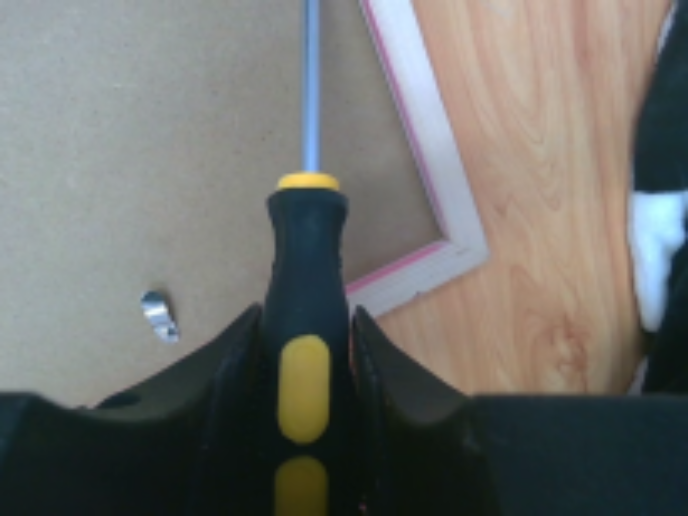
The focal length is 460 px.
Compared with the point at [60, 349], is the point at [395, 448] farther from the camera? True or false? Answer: False.
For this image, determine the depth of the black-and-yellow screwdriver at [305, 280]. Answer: Roughly 11.3 centimetres.
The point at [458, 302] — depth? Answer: About 21.3 centimetres.
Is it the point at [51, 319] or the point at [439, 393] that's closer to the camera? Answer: It looks like the point at [439, 393] is nearer.
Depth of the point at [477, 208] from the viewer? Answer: Maybe 20.3 centimetres.
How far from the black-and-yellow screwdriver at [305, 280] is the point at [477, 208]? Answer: roughly 11.6 centimetres
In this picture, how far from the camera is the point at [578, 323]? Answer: Around 23.3 centimetres.
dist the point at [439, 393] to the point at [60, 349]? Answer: Estimated: 14.6 centimetres.
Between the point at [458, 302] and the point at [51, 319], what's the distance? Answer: Looks like 16.5 centimetres.
